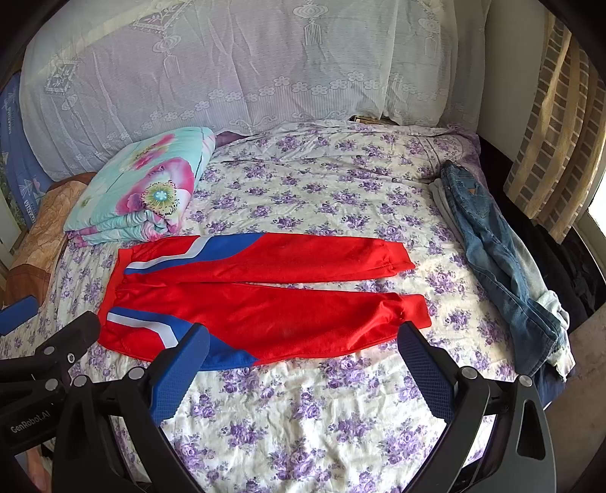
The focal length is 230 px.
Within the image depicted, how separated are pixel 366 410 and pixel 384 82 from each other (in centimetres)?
83.3

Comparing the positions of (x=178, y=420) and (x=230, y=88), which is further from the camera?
(x=230, y=88)

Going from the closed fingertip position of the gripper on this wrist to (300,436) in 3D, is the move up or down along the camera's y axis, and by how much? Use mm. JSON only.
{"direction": "down", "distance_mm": 214}

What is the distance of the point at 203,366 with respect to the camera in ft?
1.028

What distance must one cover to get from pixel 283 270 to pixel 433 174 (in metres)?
0.584

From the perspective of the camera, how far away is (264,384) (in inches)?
12.26

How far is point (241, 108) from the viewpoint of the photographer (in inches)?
25.43

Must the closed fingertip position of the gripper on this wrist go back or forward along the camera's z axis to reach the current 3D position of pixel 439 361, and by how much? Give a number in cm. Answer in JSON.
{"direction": "back", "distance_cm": 5.3}

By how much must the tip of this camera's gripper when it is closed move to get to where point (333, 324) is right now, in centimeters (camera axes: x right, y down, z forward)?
(4.7, 7.1, 23.8)

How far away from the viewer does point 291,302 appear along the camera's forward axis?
40.1 centimetres

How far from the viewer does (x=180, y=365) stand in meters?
0.082

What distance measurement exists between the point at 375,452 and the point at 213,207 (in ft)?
2.053

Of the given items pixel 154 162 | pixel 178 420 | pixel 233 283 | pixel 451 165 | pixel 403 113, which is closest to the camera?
pixel 178 420

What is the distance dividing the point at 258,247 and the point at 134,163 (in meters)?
0.488

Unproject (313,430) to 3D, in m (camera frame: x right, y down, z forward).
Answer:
(0.012, 0.243, 0.264)

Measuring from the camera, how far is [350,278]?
1.414 ft

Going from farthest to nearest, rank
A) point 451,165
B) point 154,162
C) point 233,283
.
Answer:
point 451,165
point 154,162
point 233,283

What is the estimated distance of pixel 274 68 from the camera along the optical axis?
53.8 centimetres

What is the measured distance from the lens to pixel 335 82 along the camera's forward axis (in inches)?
21.98

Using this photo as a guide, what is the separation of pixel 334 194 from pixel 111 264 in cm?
60.9

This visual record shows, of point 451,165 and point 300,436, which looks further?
point 451,165

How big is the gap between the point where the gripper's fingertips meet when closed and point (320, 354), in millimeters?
230

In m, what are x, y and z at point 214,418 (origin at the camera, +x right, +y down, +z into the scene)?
(-0.135, 0.242, 0.272)

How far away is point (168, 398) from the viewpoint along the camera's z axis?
68 millimetres

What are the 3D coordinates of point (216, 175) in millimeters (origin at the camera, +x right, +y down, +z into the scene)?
(-270, -255, 656)

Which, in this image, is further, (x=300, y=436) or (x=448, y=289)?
(x=448, y=289)

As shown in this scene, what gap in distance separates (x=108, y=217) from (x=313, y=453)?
0.652 metres
